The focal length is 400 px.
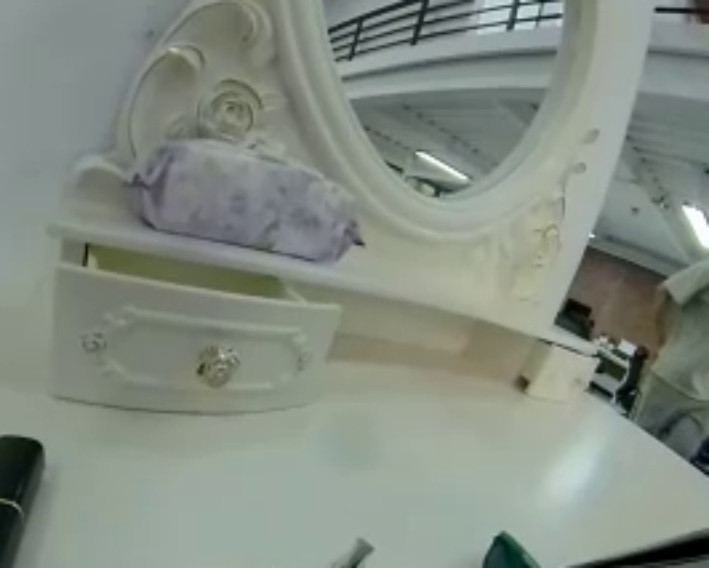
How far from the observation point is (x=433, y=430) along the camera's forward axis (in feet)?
1.035

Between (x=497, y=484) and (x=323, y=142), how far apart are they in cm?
33.5

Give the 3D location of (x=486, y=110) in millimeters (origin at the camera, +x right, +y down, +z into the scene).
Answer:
(1392, -1823, 4272)

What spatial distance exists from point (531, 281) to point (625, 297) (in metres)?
7.261

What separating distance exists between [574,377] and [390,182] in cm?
38.0

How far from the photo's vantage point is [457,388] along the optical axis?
449 mm

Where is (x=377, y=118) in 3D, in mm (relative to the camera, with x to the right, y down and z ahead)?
(350, -2288, 5688)

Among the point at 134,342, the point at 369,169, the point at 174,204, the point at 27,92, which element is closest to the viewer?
the point at 134,342

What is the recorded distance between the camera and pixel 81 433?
158mm

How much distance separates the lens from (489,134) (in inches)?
182.07

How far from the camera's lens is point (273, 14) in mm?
338

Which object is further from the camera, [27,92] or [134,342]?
[27,92]

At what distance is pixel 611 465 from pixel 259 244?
0.448 meters

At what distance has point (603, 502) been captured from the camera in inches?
12.14

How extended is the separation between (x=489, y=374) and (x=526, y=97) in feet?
12.288

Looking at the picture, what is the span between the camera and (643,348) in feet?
20.178

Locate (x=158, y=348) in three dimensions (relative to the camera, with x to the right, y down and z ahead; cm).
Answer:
(-10.1, 3.0, 19.0)

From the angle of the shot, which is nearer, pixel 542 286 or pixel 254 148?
pixel 254 148

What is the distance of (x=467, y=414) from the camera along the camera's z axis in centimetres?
37.9

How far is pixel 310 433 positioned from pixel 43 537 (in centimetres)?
16.7

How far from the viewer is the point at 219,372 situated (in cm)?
19.6

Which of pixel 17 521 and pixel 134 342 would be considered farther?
pixel 134 342

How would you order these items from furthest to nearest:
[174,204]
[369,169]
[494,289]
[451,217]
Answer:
[494,289], [451,217], [369,169], [174,204]
